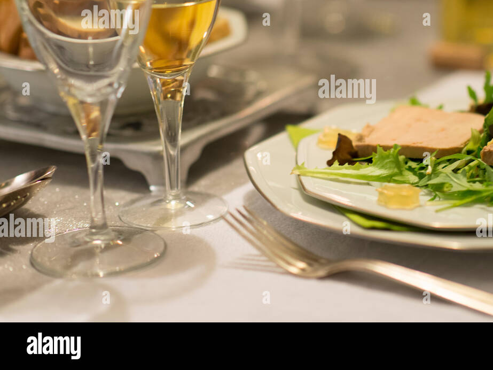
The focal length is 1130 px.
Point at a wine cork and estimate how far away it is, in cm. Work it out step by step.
Pixel: (457, 55)
Edge pixels: (429, 53), (484, 59)
Apparent size = sqrt((484 - 429)^2 + (59 - 53)^2) = 55 px
Real size: about 4.4 cm
Distance = focal length * real size / apparent size = 1130 * 4.4 / 55 = 90.4 cm
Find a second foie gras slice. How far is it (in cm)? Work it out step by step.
Pixel: (419, 131)
Edge pixels: (353, 141), (482, 124)
Apparent size = sqrt((482 - 353)^2 + (141 - 124)^2) = 130 px
Real size: about 6.7 cm
Distance = focal length * real size / apparent size = 1130 * 6.7 / 130 = 58.2 cm
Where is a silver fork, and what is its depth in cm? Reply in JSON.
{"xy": [382, 268], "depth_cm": 49.7}
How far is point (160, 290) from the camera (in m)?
0.508
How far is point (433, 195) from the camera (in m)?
0.535
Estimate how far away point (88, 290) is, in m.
0.505
